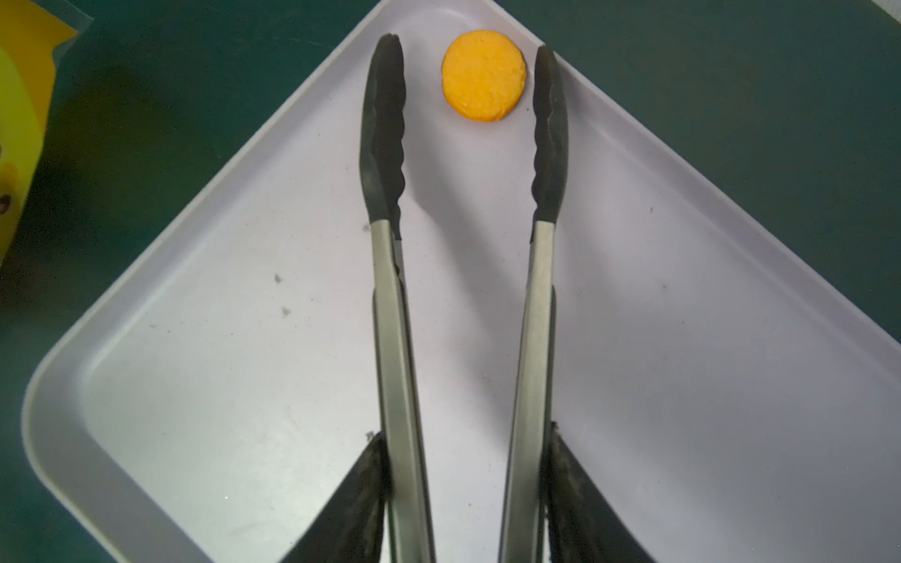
Measured from the fingertips, the round orange cookie is 15.9 cm away.
